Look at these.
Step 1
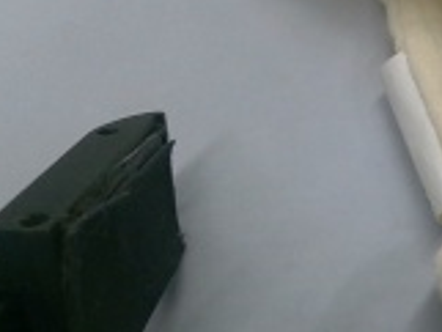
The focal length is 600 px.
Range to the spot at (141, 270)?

8.4cm.

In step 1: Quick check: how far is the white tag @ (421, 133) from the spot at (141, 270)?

4.9cm.

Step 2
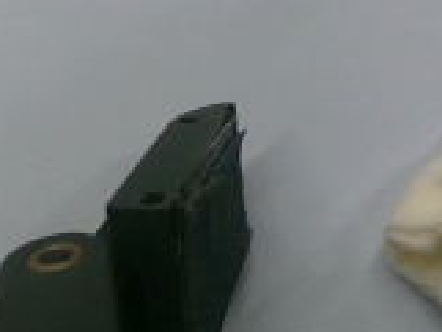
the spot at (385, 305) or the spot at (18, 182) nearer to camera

The spot at (385, 305).

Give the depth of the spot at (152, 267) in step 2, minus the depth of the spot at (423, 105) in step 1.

-2.4cm.

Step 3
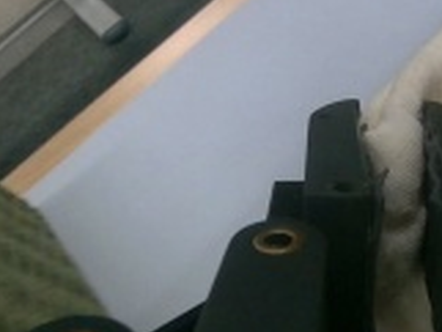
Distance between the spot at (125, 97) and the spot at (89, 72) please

110.5cm.

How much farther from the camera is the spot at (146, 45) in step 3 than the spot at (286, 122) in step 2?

133.6cm.

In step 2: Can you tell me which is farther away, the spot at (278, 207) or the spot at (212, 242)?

The spot at (278, 207).

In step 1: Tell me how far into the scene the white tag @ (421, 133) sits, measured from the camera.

9.5cm.

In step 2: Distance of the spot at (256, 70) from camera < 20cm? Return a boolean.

True

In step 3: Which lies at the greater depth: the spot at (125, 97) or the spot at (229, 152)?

The spot at (125, 97).

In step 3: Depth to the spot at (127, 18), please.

153.9cm.

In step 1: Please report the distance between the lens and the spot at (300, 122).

11.4cm.

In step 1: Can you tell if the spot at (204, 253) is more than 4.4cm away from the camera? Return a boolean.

True

